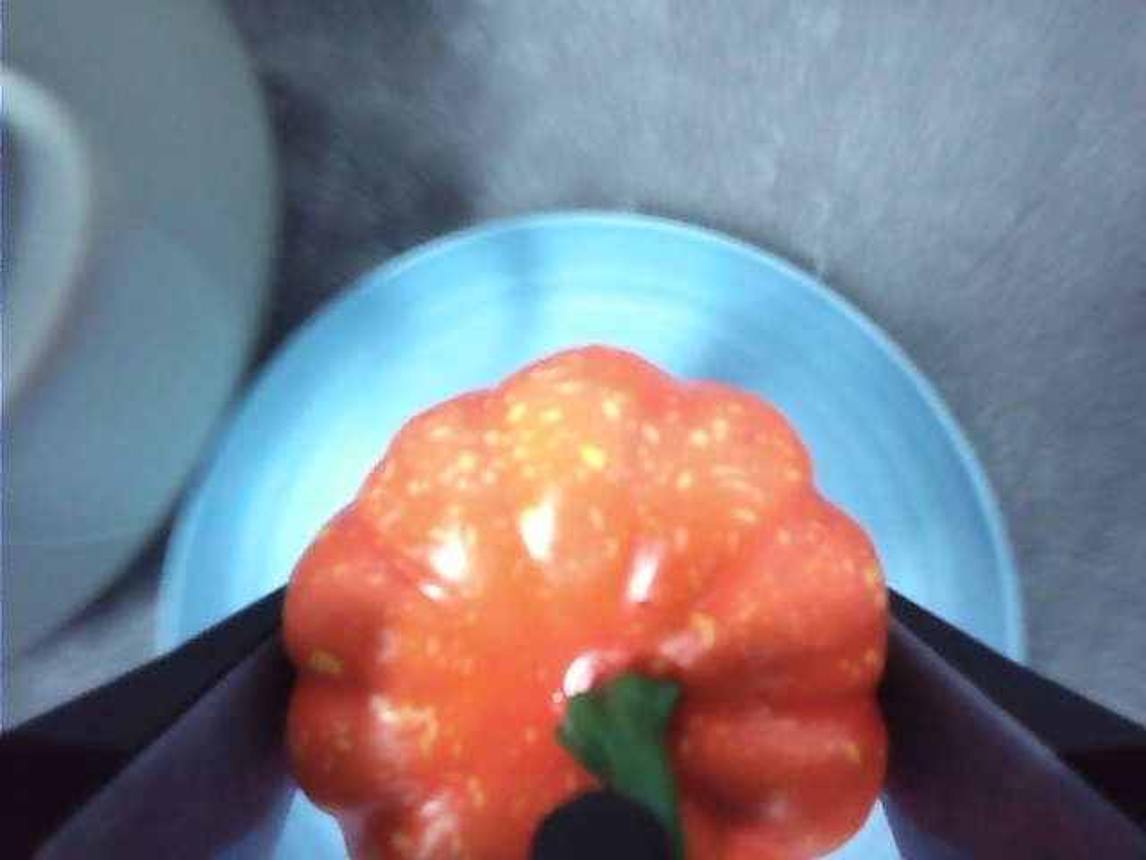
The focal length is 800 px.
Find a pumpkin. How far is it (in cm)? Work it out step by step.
Location: (591, 601)
Edges: (285, 602), (887, 602)
Size in the image = 887 − 285 = 602 px
True size ≈ 7.4 cm
Distance from the camera = focal length × true size / size in the image = 800 × 7.4 / 602 = 9.8 cm
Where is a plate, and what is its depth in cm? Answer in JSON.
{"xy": [591, 289], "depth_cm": 21.9}
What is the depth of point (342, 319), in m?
0.215
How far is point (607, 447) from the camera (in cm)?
9.5
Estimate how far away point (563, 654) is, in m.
0.090
